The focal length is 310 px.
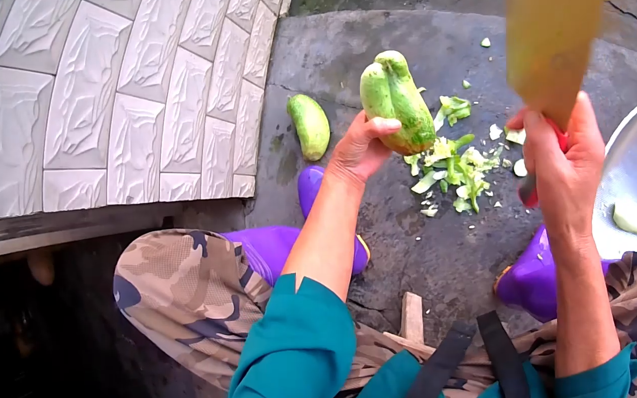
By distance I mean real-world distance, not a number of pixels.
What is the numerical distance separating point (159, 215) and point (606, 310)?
2.878 feet

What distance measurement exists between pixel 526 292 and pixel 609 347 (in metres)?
0.286

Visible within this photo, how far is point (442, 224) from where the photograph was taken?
56.4 centimetres

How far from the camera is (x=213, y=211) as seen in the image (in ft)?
2.392

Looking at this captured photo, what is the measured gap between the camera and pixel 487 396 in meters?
0.235

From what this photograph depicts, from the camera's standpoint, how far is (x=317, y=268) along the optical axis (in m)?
0.328

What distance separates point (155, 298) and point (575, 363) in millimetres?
407

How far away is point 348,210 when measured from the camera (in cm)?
37.7

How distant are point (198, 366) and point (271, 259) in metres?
0.165

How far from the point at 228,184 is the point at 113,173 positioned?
269 mm

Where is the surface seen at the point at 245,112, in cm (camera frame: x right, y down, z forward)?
(-15.8, -18.0, 62.8)

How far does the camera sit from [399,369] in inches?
11.01

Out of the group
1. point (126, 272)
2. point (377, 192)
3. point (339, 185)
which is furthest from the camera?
point (377, 192)

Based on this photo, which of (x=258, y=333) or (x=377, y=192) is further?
(x=377, y=192)

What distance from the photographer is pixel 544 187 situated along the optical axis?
17.7 cm

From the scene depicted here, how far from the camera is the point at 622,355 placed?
146mm

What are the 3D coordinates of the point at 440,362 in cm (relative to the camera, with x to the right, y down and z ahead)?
(12.0, 16.8, 27.1)

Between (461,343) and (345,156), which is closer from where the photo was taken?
(461,343)

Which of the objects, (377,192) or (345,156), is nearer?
(345,156)

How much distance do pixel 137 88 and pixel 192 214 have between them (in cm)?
43.4

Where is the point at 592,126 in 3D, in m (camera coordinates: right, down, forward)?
(0.190, -0.059, 0.154)

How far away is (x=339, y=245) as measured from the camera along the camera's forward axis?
35.6 centimetres

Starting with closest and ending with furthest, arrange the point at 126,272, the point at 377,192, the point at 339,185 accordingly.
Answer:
the point at 126,272 → the point at 339,185 → the point at 377,192
